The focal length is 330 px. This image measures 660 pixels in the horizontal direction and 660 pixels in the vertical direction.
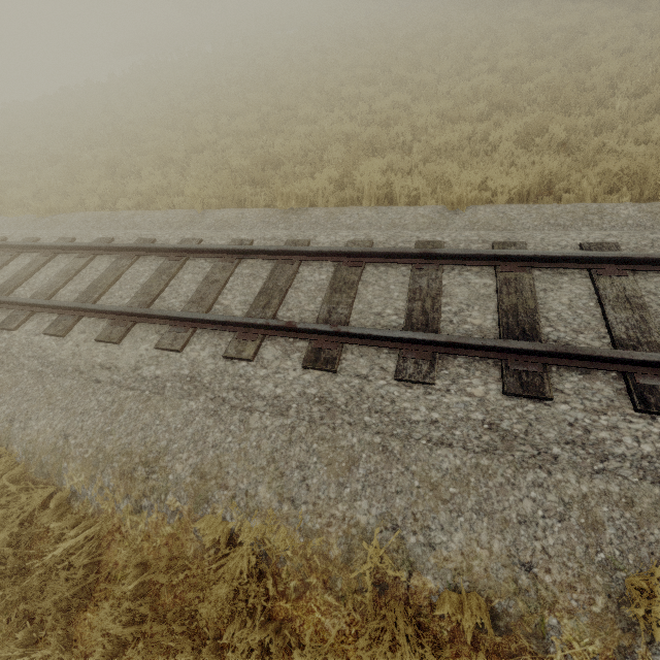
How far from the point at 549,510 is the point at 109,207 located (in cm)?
1160

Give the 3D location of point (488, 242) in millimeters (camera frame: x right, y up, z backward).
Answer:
(2322, 1278, -4840)

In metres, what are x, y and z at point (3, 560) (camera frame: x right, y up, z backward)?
(-3.01, -2.12, -3.04)

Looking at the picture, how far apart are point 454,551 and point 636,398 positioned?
2.16m

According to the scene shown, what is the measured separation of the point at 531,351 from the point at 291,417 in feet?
8.54

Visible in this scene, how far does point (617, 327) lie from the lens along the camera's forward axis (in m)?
3.52

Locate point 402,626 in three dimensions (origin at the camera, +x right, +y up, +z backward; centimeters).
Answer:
(56, -229, -255)

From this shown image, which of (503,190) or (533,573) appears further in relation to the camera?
(503,190)

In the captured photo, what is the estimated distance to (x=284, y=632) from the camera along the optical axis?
110 inches

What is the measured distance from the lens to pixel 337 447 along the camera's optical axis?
11.1ft

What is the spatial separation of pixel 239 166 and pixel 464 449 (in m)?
8.81

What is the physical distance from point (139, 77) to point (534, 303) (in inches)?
1049

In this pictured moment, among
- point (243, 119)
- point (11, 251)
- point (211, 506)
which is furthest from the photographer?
point (243, 119)

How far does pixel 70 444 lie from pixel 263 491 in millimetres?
2566

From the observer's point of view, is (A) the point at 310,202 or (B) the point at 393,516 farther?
(A) the point at 310,202

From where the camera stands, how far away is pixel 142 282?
565cm

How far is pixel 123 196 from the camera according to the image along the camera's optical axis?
9312mm

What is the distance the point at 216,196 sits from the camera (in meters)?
8.41

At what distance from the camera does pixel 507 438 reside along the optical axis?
10.1 feet

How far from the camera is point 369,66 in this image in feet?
46.3

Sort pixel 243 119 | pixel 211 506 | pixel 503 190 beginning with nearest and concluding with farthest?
pixel 211 506, pixel 503 190, pixel 243 119

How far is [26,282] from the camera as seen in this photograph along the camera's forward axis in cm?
630

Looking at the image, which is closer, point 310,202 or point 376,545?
point 376,545
